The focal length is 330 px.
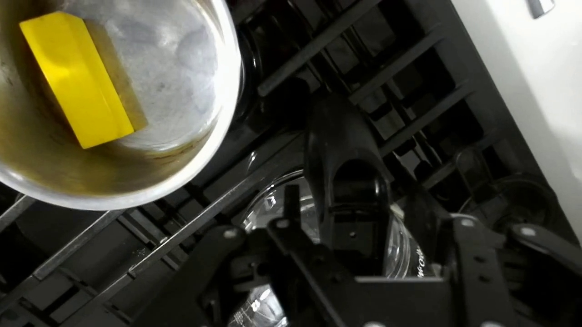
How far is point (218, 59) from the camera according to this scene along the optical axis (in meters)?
0.245

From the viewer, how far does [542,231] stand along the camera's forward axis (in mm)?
116

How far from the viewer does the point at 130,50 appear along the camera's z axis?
0.239 m

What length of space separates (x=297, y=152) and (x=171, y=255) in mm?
169

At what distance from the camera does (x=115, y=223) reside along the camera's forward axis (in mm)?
316

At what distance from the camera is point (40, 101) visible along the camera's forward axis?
0.224 meters

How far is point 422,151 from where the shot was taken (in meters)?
0.324

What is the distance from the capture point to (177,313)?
0.082m

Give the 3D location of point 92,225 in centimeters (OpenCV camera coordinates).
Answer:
(-16.7, 5.0, 28.0)

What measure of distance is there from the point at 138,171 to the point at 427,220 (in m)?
0.182

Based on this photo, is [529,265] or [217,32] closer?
[529,265]

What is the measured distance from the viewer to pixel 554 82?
1.006 feet

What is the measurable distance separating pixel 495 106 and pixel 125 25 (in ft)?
0.959

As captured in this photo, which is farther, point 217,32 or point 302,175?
point 302,175

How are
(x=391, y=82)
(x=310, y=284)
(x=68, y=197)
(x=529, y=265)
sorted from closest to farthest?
(x=310, y=284)
(x=529, y=265)
(x=68, y=197)
(x=391, y=82)

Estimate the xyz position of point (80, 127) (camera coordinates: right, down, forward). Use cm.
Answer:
(-13.9, -2.5, 21.9)

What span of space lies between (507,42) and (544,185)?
0.131m

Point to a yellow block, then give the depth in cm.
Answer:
(77, 81), 21.5 cm
